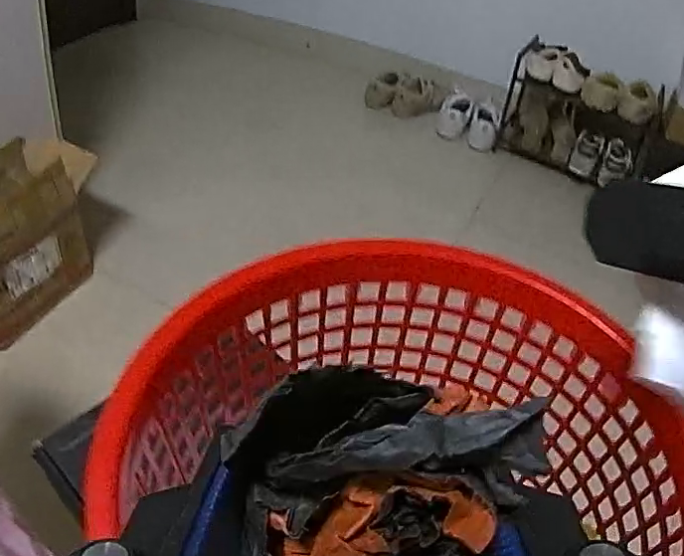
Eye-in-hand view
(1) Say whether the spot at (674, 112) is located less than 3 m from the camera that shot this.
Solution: Yes.
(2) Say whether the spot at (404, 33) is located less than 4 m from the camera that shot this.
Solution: Yes.
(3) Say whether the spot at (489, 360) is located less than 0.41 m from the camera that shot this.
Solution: Yes.
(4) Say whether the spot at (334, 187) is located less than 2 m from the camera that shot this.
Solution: Yes.
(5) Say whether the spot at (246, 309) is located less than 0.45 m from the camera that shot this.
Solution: Yes.
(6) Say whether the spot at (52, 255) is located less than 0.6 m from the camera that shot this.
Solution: No.
